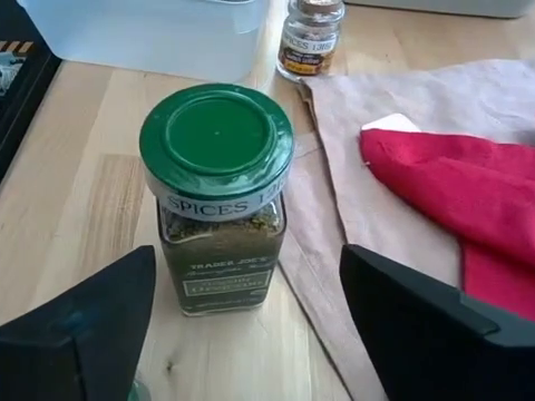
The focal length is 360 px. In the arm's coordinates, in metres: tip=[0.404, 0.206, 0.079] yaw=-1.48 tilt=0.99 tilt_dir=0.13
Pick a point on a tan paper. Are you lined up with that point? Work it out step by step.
Tan paper: at (478, 99)
Where the gripper would land if lowered vertically: (245, 338)
Error right in the picture ≈ 0.174 m
Error up in the picture ≈ 0.162 m
Picture right, in the arm's axes = (cos(yaw), sin(yaw)) = (cos(-1.48), sin(-1.48)) = (0.091, -0.996)
Picture up, in the arm's axes = (-sin(yaw), cos(yaw)) = (0.996, 0.091)
Move = error right × picture right + error up × picture up = 0.174 × (0.091, -0.996) + 0.162 × (0.996, 0.091) = (0.177, -0.159) m
New position = tip + move = (0.404, 0.206) + (0.177, -0.159) = (0.581, 0.047) m
Distance to move = √(0.177² + (-0.159)²) = 0.238 m
Lined up (within 0.02 m)? 0.238 ≥ 0.02, so no
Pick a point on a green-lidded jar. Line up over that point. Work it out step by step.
Green-lidded jar: at (216, 131)
Where the gripper would land if lowered vertically: (245, 338)
Error right in the picture ≈ -0.009 m
Error up in the picture ≈ 0.028 m
Picture right, in the arm's axes = (cos(yaw), sin(yaw)) = (cos(-1.48), sin(-1.48)) = (0.091, -0.996)
Picture up, in the arm's axes = (-sin(yaw), cos(yaw)) = (0.996, 0.091)
Move = error right × picture right + error up × picture up = -0.009 × (0.091, -0.996) + 0.028 × (0.996, 0.091) = (0.027, 0.012) m
New position = tip + move = (0.404, 0.206) + (0.027, 0.012) = (0.431, 0.218) m
Distance to move = √(0.027² + 0.012²) = 0.030 m
Lined up already (within 0.02 m)? 0.030 ≥ 0.02, so no
